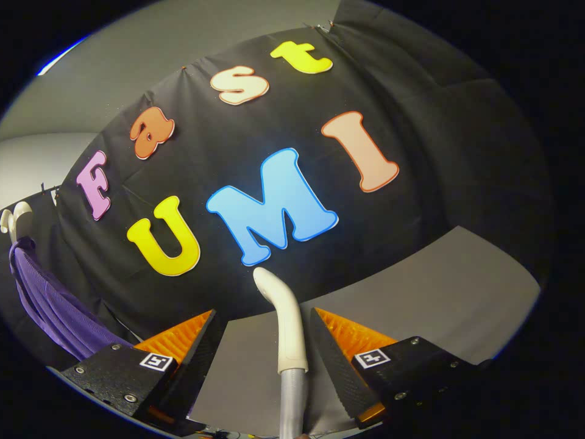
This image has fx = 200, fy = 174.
The booth wall at x=244, y=292 lies at roughly sixty-nine centimetres from the camera.
Relative to the camera, point x=223, y=135 sits at a depth of sixty-one centimetres.
Point x=175, y=185 lies at roughly sixty-three centimetres from the camera.
